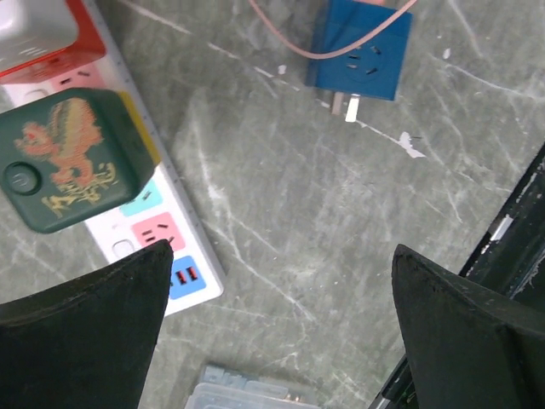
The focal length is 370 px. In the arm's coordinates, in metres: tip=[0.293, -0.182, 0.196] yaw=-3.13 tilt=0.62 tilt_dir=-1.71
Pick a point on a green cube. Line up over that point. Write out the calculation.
Green cube: pixel (60, 148)
Where the gripper would land: (267, 169)
Gap right in the picture ≈ -0.098 m
Gap up in the picture ≈ 0.036 m
Picture right, in the arm's axes = (cos(yaw), sin(yaw)) = (cos(-3.13), sin(-3.13)) = (-1.000, -0.012)
Picture up, in the arm's axes = (-sin(yaw), cos(yaw)) = (0.012, -1.000)
Move = gap right × picture right + gap up × picture up = -0.098 × (-1.000, -0.012) + 0.036 × (0.012, -1.000) = (0.098, -0.035) m
New position = tip + move = (0.293, -0.182) + (0.098, -0.035) = (0.391, -0.217) m
Distance to move = √(0.098² + (-0.035)²) = 0.104 m
Already lined up (within 0.02 m)? 0.104 ≥ 0.02, so no
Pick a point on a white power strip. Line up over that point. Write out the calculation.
White power strip: pixel (123, 229)
Where the gripper would land: (267, 169)
Gap right in the picture ≈ -0.119 m
Gap up in the picture ≈ -0.044 m
Picture right, in the arm's axes = (cos(yaw), sin(yaw)) = (cos(-3.13), sin(-3.13)) = (-1.000, -0.012)
Picture up, in the arm's axes = (-sin(yaw), cos(yaw)) = (0.012, -1.000)
Move = gap right × picture right + gap up × picture up = -0.119 × (-1.000, -0.012) + (-0.044) × (0.012, -1.000) = (0.118, 0.045) m
New position = tip + move = (0.293, -0.182) + (0.118, 0.045) = (0.411, -0.137) m
Distance to move = √(0.118² + 0.045²) = 0.126 m
Already lined up (within 0.02 m)? 0.126 ≥ 0.02, so no
